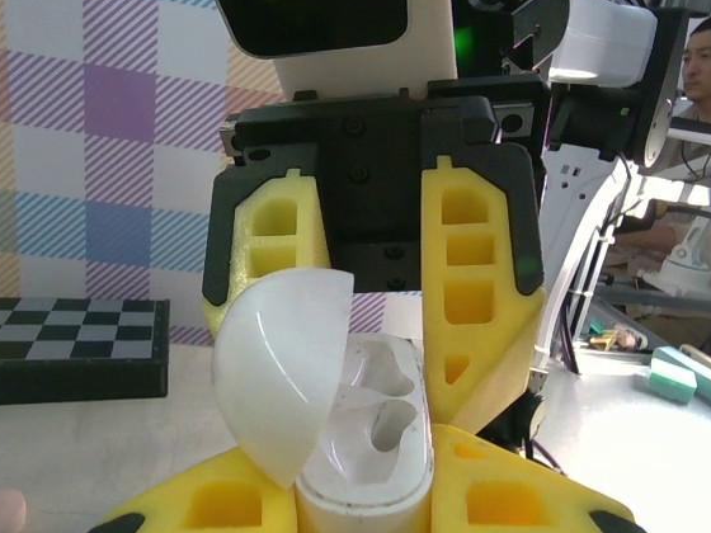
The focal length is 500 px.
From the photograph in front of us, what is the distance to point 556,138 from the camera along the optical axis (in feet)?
1.452

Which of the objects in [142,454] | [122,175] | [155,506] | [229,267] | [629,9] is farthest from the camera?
[122,175]

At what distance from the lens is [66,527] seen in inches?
14.81

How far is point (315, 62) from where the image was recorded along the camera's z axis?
14.7cm

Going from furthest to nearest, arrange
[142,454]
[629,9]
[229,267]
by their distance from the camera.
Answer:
[142,454]
[629,9]
[229,267]

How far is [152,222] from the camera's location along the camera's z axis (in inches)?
27.52

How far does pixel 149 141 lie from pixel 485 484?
2.281ft

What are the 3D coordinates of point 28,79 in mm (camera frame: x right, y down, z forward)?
(-411, -236, 627)

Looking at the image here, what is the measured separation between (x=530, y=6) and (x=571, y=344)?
0.659 metres

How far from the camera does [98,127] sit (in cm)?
65.4

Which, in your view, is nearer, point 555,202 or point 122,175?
point 555,202

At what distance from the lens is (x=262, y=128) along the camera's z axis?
0.457 ft

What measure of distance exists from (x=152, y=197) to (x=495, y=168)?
2.145 ft

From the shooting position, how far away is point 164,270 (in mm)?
722

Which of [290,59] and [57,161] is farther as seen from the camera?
[57,161]

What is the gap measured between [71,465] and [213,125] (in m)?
0.437

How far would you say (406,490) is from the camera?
0.062 m

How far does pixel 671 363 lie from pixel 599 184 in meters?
0.522

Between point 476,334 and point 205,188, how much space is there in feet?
2.129

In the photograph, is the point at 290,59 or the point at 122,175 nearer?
the point at 290,59

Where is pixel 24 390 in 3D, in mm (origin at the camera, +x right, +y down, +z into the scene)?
(-336, 126, 503)

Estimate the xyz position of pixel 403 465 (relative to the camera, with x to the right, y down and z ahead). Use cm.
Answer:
(0.6, 2.6, 6.6)

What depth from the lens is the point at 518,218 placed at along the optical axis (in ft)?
0.365
